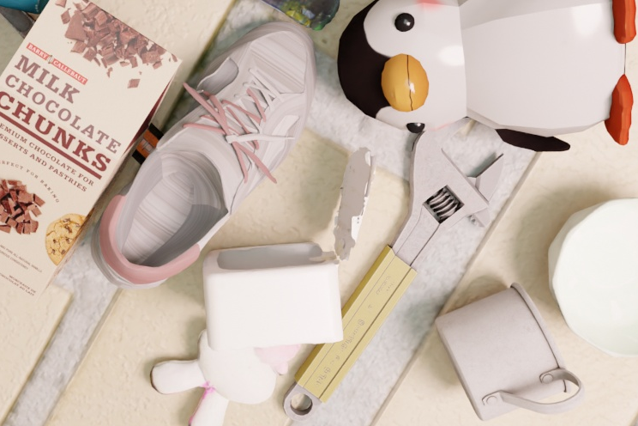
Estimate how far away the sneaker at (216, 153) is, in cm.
55.0
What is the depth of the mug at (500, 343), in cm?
56.7
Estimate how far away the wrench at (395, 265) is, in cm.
61.2
